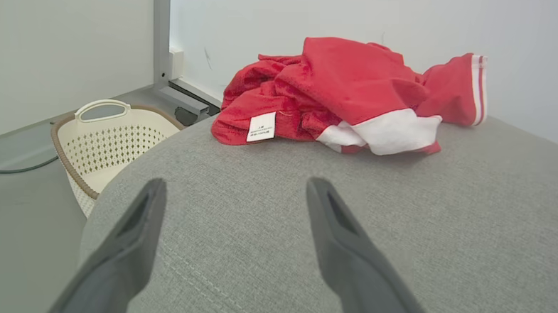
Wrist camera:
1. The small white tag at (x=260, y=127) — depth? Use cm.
32.6
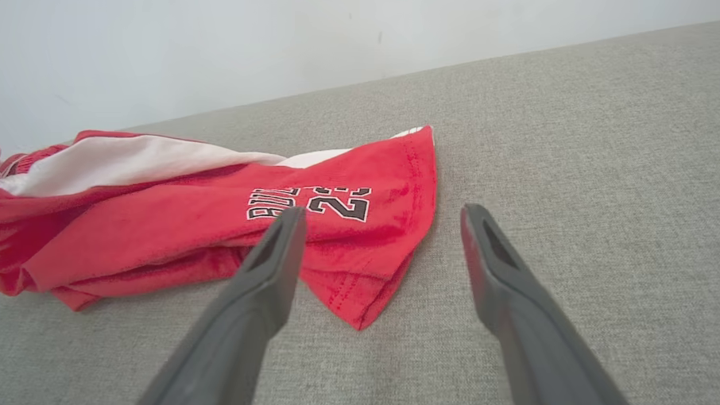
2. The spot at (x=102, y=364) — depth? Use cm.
22.0
